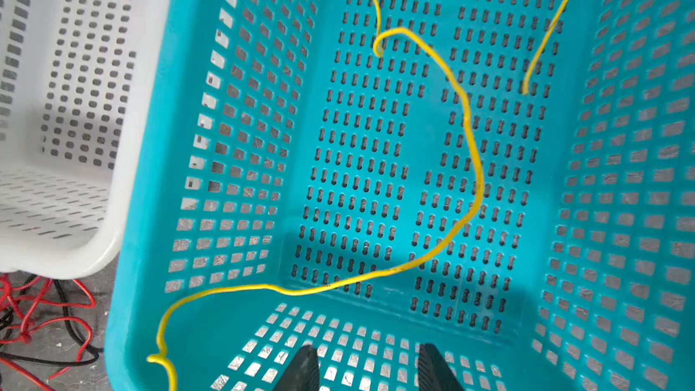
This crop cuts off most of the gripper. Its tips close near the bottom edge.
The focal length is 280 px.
Laterally, the teal basket at <141, 277> lies away from the gripper tips by 11.1 centimetres to the left.
The gripper's remaining advance to be level with the teal basket at <141, 277> is 4.4 centimetres.
